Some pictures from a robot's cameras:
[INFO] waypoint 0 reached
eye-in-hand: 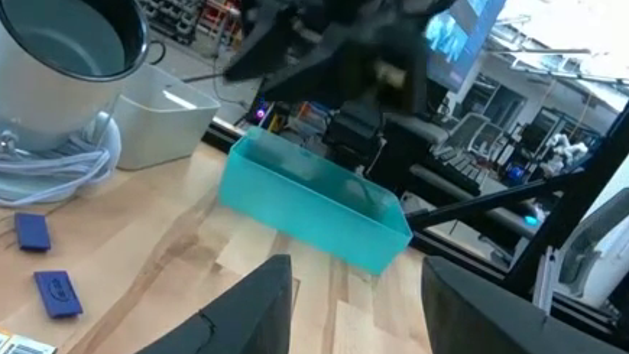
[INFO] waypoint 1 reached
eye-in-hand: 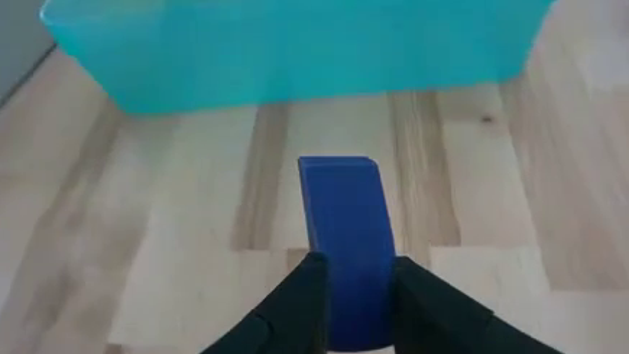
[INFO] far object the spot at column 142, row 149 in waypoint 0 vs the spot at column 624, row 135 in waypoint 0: The spot at column 624, row 135 in waypoint 0
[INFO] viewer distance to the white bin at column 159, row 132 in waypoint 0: 0.558 m
